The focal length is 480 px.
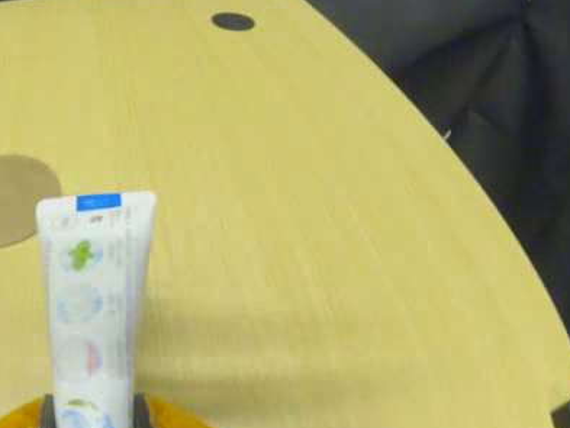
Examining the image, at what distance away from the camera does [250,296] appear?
28.7cm

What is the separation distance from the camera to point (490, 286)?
1.086 ft

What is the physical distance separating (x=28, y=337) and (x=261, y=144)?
0.821 ft

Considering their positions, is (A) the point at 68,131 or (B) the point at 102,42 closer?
(A) the point at 68,131

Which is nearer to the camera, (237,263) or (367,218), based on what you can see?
(237,263)

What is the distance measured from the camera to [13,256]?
0.262 meters

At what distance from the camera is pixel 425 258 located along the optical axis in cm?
33.5

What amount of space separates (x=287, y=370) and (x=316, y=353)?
0.072ft

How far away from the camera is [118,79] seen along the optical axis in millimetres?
415

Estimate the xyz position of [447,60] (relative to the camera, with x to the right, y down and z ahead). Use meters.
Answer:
(0.316, -0.293, 0.764)

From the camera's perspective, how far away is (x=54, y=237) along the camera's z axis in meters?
0.120

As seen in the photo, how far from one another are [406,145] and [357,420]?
0.275 meters

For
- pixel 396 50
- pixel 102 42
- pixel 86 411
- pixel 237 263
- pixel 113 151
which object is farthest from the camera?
pixel 396 50

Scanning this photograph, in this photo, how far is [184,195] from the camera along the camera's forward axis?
1.090 ft

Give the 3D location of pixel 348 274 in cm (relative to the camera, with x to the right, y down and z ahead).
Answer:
(4.5, 4.6, 31.4)

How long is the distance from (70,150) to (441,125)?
2.498 feet

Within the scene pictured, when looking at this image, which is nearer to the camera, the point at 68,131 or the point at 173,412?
the point at 173,412

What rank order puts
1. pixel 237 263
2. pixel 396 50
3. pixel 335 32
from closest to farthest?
pixel 237 263 < pixel 335 32 < pixel 396 50

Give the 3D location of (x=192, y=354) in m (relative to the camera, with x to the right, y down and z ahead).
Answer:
(-0.048, 0.091, 0.251)

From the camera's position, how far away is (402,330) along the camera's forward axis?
292 mm

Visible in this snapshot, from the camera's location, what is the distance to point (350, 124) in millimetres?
431

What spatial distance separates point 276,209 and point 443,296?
5.63 inches

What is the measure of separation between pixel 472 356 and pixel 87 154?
0.335m
